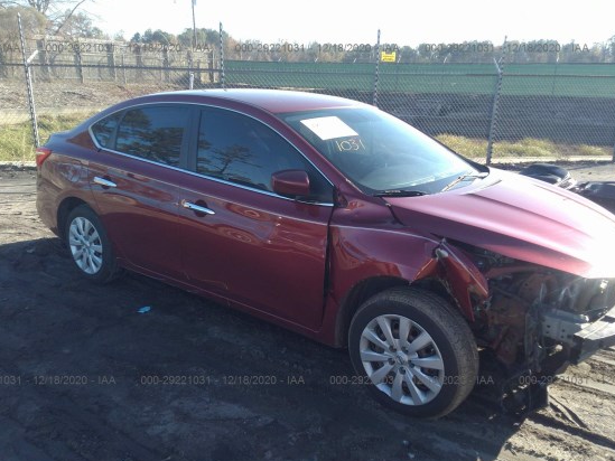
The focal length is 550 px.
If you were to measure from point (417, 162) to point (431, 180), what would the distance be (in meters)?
0.27

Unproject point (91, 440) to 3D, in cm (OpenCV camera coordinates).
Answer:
(-120, 117, 307)

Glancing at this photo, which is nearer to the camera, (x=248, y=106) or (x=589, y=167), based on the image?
(x=248, y=106)

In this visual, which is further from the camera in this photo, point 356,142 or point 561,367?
point 356,142

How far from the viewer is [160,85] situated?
2834cm

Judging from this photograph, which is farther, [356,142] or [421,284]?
[356,142]

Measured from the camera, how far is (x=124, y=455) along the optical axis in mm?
2951

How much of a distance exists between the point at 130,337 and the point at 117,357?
0.30 meters

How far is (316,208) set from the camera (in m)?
3.55

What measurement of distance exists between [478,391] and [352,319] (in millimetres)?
941

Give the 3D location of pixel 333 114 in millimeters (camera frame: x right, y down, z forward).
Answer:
(200, -894, 4269)

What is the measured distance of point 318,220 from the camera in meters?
3.52

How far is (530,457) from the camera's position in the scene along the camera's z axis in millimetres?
2938

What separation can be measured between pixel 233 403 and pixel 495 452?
1562 mm

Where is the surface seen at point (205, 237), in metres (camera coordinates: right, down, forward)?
(-0.75, 0.05, 4.09)

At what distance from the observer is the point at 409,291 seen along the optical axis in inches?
127

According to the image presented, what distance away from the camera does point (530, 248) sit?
3016mm

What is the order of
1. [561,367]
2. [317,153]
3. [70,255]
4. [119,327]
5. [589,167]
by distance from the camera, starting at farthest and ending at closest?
[589,167]
[70,255]
[119,327]
[317,153]
[561,367]

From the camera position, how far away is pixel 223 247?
4.00 metres

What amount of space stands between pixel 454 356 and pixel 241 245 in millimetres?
1655

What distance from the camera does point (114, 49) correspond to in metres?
28.0

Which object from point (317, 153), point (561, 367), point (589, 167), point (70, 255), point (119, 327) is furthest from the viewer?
point (589, 167)

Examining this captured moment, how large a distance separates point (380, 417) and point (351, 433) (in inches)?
9.5
